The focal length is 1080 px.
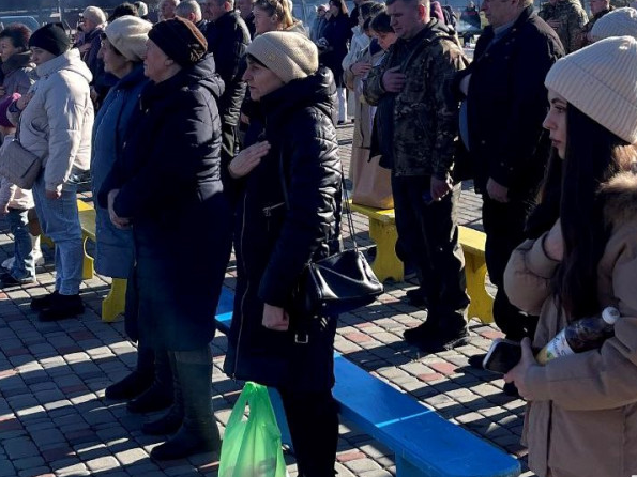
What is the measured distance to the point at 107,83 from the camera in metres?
6.39

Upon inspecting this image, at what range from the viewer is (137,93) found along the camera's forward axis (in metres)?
5.64

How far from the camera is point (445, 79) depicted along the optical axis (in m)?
5.97

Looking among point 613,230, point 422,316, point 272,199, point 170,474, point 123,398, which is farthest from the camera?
point 422,316

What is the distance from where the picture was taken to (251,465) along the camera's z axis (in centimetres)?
420

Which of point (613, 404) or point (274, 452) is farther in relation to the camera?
point (274, 452)

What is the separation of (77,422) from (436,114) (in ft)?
8.43

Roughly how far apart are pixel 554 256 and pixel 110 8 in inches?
1563

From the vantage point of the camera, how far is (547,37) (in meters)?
5.30

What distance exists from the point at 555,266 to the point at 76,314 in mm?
5080

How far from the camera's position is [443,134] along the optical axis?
5959 millimetres

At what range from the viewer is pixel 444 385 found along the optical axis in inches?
229

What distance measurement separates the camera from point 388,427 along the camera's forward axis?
4240 mm

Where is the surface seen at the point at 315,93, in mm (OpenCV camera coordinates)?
(-12, -538, 4013)

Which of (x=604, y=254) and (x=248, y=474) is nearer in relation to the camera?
(x=604, y=254)

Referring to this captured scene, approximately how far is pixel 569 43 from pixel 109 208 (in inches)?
277

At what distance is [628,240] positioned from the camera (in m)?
2.61

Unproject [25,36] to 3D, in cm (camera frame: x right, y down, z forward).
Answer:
(-235, -161, 859)

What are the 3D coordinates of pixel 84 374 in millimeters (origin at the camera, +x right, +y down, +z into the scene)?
(-1358, 790, 6267)

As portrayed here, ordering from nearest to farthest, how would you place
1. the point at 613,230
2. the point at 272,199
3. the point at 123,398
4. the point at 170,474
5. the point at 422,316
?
the point at 613,230
the point at 272,199
the point at 170,474
the point at 123,398
the point at 422,316

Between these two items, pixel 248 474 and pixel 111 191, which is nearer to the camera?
pixel 248 474

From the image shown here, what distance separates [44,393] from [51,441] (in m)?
0.72

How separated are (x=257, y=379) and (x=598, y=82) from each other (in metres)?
1.86
